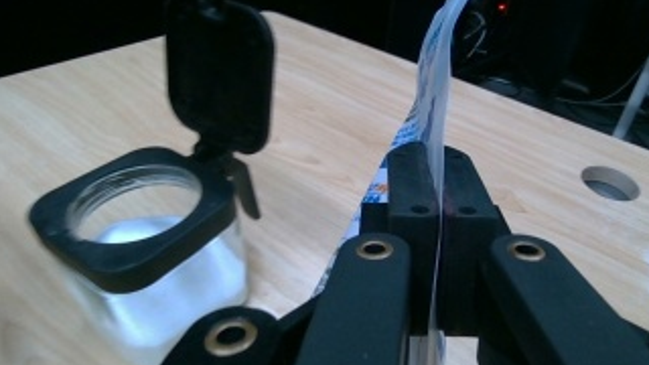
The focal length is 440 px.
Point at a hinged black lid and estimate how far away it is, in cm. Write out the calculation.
Location: (218, 31)
Opposite edges: (220, 3), (220, 147)
Size in the image = 147 - 3 = 144 px
Physical size ~ 7.4 cm
Depth = focal length * physical size / size in the image = 440 * 7.4 / 144 = 22.6 cm
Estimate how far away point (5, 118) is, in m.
0.40
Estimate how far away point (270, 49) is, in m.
0.20
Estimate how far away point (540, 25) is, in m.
1.62
